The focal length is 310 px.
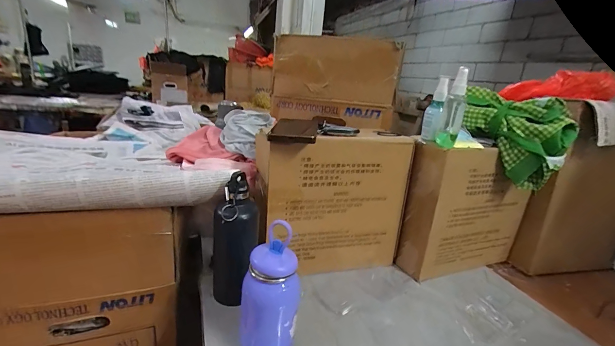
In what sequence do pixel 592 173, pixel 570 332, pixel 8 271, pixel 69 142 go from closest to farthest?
pixel 8 271
pixel 570 332
pixel 592 173
pixel 69 142

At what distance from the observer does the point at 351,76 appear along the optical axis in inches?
31.60

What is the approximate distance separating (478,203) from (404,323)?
11.21 inches

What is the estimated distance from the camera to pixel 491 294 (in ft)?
1.998

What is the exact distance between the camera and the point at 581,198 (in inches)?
26.78

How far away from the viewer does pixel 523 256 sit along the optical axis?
0.711m

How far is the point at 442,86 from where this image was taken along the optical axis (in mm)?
584

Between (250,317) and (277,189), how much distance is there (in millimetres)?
214

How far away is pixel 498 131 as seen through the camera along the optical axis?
599mm

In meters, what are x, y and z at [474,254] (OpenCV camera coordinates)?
(0.363, 0.177, 0.677)

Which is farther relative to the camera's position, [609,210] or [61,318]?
[609,210]

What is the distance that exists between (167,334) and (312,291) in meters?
0.300

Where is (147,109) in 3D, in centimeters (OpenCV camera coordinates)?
(-74.5, -29.6, 145.1)

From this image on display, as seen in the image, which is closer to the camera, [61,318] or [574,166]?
[61,318]

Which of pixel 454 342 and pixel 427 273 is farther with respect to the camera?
pixel 427 273

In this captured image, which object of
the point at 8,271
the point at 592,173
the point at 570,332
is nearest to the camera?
the point at 8,271

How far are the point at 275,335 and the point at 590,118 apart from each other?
71.1cm

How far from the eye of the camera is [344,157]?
558mm

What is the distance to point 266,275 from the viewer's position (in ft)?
1.246

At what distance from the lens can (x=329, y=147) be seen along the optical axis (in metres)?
0.544

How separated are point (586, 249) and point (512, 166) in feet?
1.218

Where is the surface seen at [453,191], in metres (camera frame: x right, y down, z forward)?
(0.274, 0.034, 0.581)

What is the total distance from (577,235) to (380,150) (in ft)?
1.762
